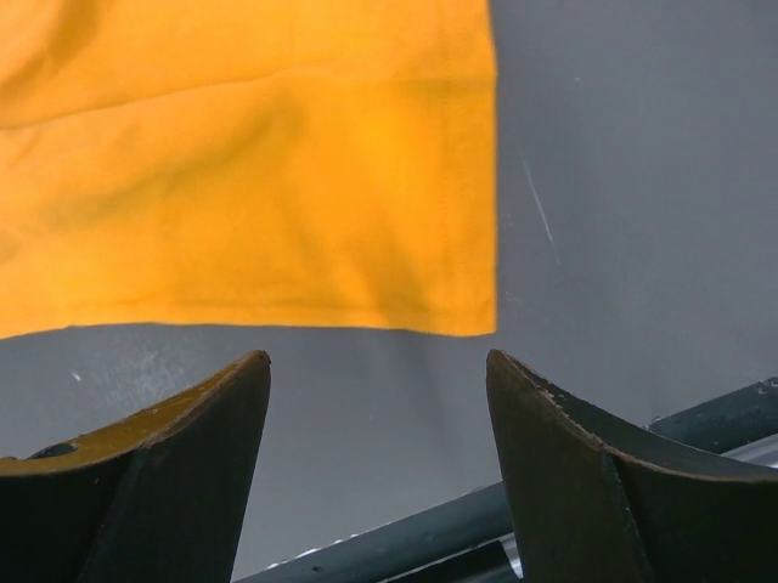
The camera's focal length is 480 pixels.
(1) how far forward must the claw go to be level with the orange cloth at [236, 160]
(A) 2.4 in
(B) 1.5 in
(C) 1.0 in
(D) 3.7 in
Solution: (D)
(2) Is the orange cloth to the gripper's left or to its right?
(A) right
(B) left
Solution: (B)
